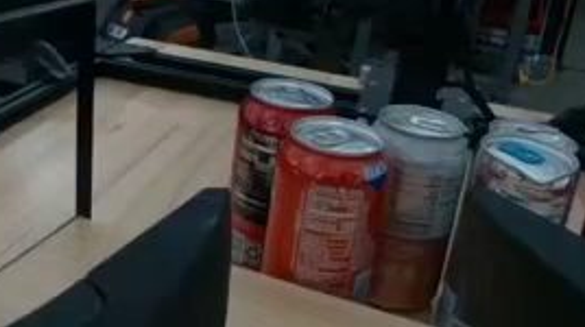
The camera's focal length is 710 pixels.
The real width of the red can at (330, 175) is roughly 2.5 in.
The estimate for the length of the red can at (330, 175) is 3.8 in.
